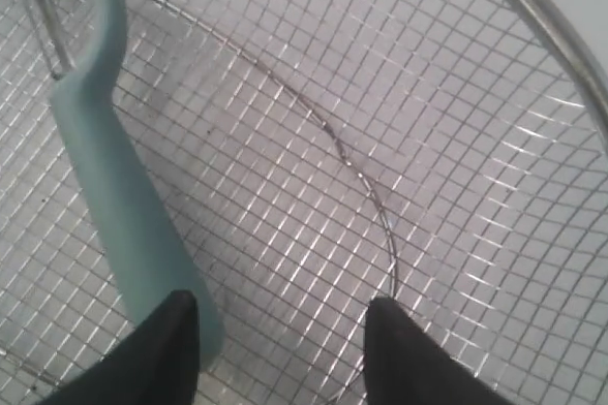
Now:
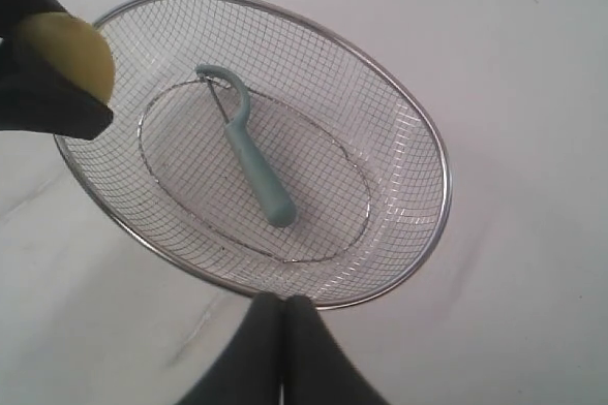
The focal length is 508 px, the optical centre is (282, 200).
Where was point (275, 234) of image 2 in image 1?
hidden
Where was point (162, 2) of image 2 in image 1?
out of view
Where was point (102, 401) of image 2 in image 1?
out of view
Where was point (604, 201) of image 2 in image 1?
out of view
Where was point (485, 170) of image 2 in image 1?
out of view
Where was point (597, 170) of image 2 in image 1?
out of view
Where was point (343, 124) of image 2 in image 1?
[341, 75]
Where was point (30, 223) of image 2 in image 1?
out of view
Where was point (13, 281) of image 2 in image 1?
out of view
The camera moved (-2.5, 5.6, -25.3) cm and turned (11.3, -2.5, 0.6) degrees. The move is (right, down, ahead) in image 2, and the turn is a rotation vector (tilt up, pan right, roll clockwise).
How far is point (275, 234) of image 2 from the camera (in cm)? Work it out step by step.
Same point in image 1: hidden, so can't triangulate
Depth ≈ 40.3 cm
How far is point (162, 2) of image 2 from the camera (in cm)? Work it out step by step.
Same point in image 1: out of view, so can't triangulate
Depth ≈ 42.2 cm
